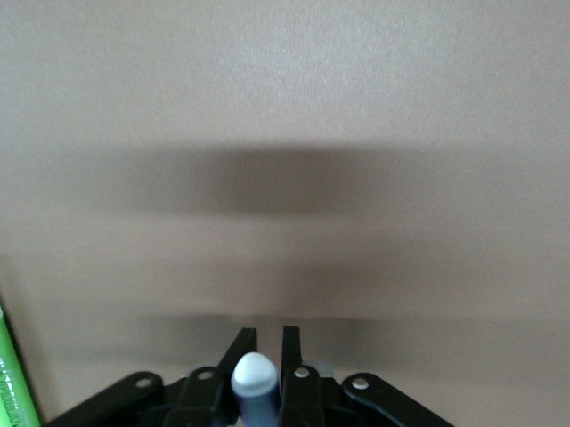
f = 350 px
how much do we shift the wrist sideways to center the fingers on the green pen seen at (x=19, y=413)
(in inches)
Something like 5.1 in left.
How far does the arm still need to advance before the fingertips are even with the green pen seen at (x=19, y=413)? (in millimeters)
Roughly 12 mm.
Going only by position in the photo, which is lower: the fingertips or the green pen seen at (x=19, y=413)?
The green pen seen at (x=19, y=413) is lower in the photo.
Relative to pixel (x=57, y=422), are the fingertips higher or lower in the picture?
In the picture, the fingertips appear higher than pixel (x=57, y=422).
